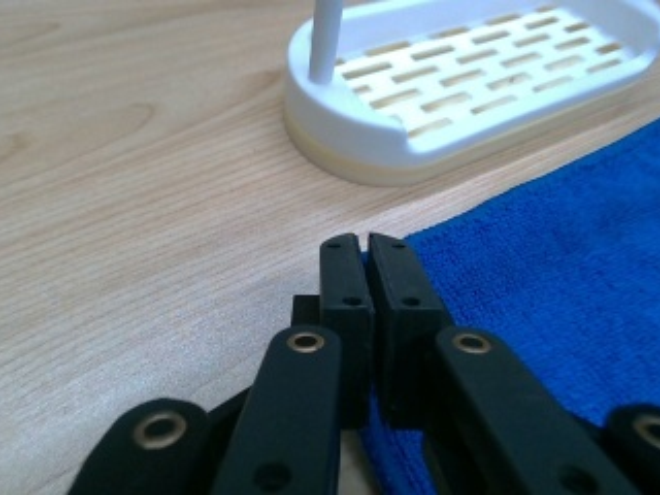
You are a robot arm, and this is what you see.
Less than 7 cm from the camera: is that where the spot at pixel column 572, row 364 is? no
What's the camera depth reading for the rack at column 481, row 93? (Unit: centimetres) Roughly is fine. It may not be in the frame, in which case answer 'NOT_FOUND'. 16
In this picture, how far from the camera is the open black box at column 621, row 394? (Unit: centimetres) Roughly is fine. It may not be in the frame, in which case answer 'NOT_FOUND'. NOT_FOUND
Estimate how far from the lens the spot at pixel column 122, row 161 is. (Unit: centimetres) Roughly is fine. 14
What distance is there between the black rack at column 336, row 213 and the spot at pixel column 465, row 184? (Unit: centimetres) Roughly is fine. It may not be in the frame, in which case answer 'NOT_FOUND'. NOT_FOUND
